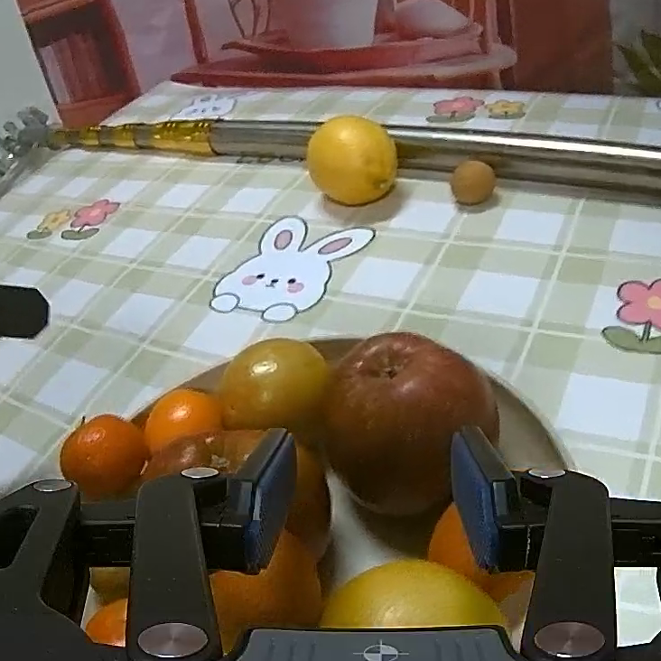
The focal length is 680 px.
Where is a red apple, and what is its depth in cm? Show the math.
Pixel: (408, 417)
Edges: (346, 487), (455, 351)
Size in the image = √((455 − 346)² + (487 − 351)²) = 174 px
Physical size ≈ 5.9 cm
Distance = focal length × physical size ÷ size in the image = 680 × 5.9 ÷ 174 = 23.1 cm
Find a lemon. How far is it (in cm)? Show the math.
Pixel: (352, 158)
Edges: (304, 161), (398, 161)
Size in the image = 398 − 304 = 94 px
Physical size ≈ 5.9 cm
Distance = focal length × physical size ÷ size in the image = 680 × 5.9 ÷ 94 = 42.7 cm
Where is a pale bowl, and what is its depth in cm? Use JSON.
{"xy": [530, 422], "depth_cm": 23.4}
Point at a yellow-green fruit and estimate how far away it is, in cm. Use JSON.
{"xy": [274, 380], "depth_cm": 25.2}
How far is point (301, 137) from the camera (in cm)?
48.3
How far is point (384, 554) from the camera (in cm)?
22.7
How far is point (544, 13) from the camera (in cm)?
67.5
